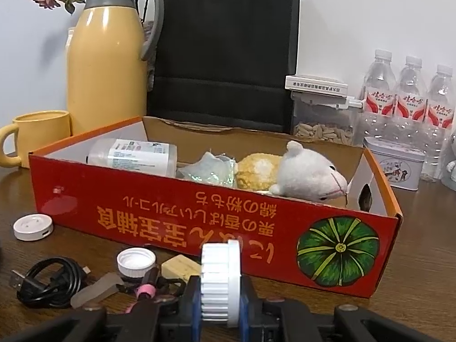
In real life, the white ribbed cap at (220, 283) is about 0.03 m long.
The red box at (219, 222) is at a depth of 0.25 m.
A straight line from the red box at (219, 222) to the bench at (444, 285) would be 0.21 m long.
